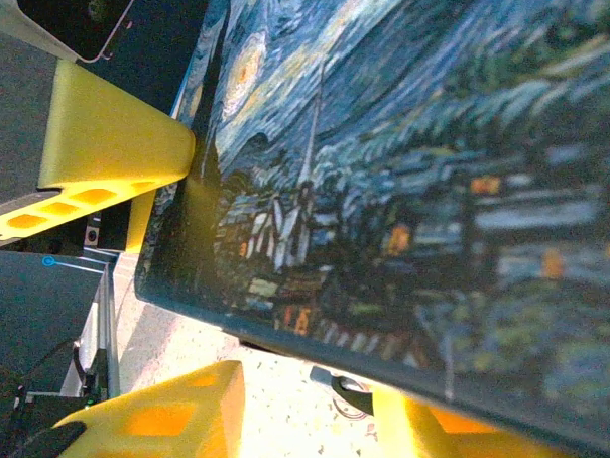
### In this picture, how far from the camera is the tin at (432,168) in cm? Number only.
3.8

### If you stretched a string from the tin at (432,168) straight to point (272,21), how long would it be in cm? Number only.
6.7

### Point (318,408) is further than point (68,130) by how much in cm? Number only.
5.6

### I want to know how far point (69,225) is from the camera. Answer in cm. Number only.
16.3

### Need the closer of point (51,56) and point (140,47) to the camera.
point (51,56)

### Please report the distance between the lens and point (272,21). Answer in cm. Number only.
8.8

### Point (159,123) — depth in cm? Number only.
11.0

### Distance between point (51,56) and point (140,47) please
Answer in cm. Number only.
57.1

